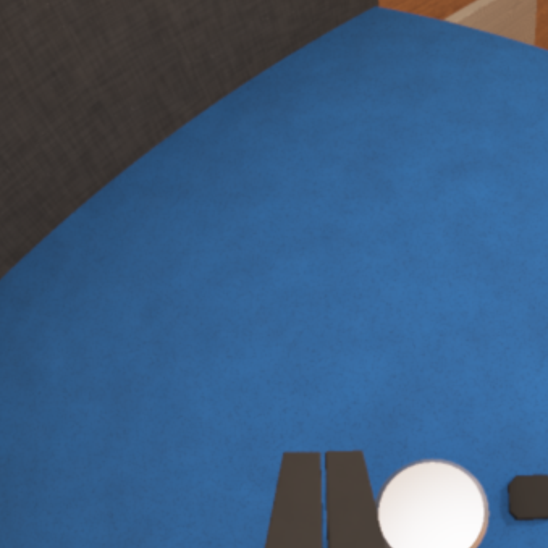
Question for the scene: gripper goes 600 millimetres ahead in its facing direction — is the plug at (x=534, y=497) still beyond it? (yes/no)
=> No
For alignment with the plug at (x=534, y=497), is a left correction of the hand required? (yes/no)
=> No
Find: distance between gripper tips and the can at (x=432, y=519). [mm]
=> About 231 millimetres
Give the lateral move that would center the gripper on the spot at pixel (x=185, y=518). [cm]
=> Left 12.4 centimetres
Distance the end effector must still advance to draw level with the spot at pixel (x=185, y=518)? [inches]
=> About 11.2 inches
